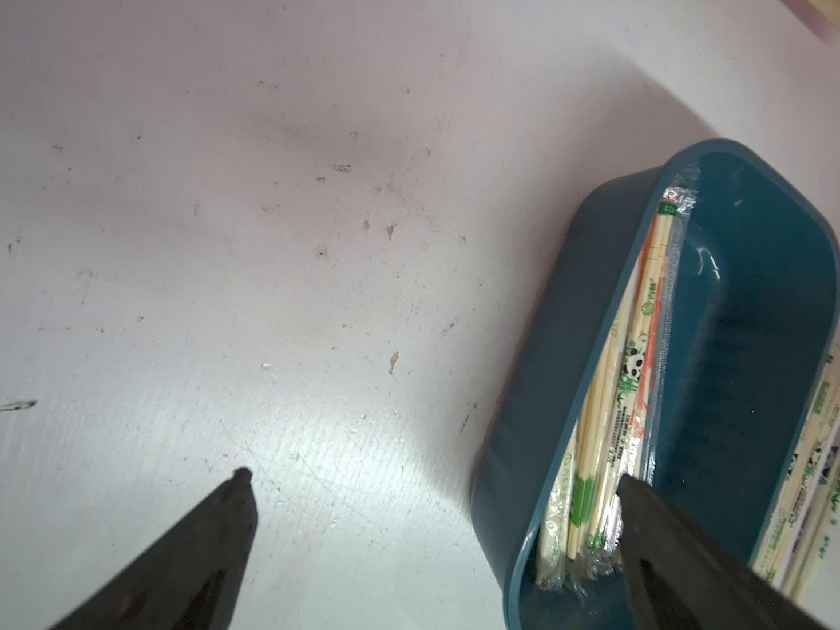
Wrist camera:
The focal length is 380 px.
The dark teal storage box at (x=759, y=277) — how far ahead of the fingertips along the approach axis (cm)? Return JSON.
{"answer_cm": 16.3}
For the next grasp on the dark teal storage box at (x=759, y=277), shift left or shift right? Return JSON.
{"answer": "right"}
